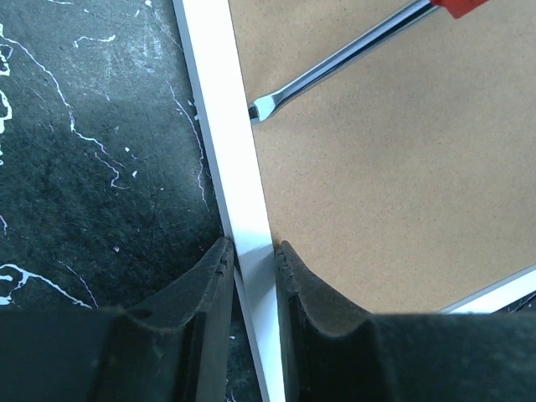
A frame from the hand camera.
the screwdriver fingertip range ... 6 cm
